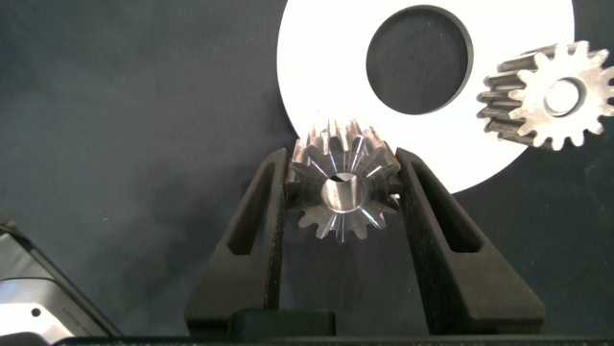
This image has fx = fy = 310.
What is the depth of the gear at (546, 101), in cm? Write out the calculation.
Physical size: about 3.9 cm
Opposite edges: (546, 47), (546, 146)
Size in the image = 146 - 47 = 99 px
Distance from the camera = focal length * physical size / size in the image = 310 * 3.9 / 99 = 12.2 cm
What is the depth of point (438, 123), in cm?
15.2
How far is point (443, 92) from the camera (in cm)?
15.5
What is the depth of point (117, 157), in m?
0.182
